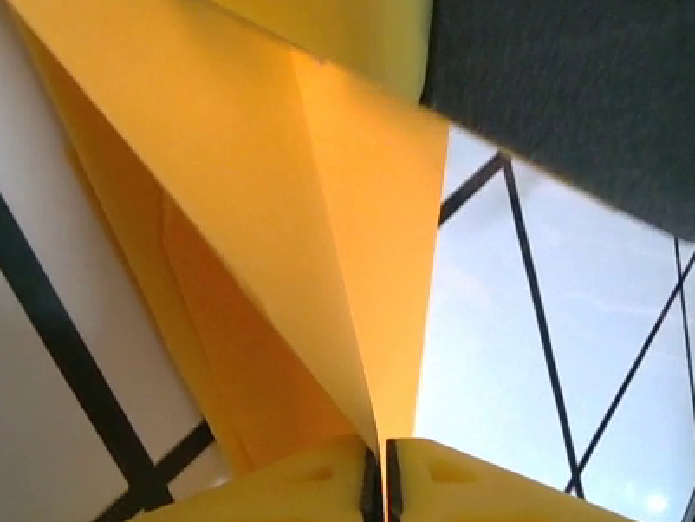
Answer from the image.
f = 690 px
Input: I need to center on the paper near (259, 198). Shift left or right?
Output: left
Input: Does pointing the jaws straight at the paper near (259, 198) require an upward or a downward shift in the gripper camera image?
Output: up
